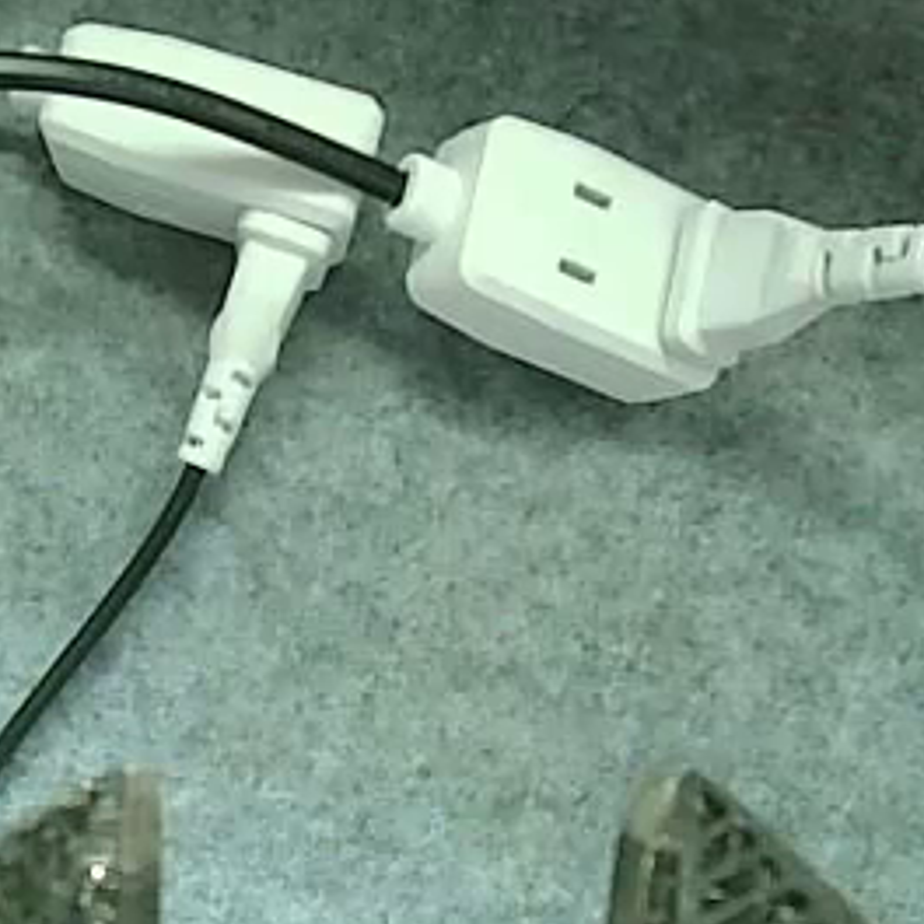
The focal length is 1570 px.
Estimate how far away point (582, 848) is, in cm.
24.2
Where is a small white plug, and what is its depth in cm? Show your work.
Pixel: (572, 260)
Edges: (625, 400), (680, 187)
Size in the image = √((680 − 625)² + (400 − 187)²) = 220 px
Real size ≈ 3.3 cm
Distance from the camera = focal length × real size / size in the image = 1570 × 3.3 / 220 = 23.6 cm
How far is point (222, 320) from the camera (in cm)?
23.4
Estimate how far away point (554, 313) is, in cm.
22.9
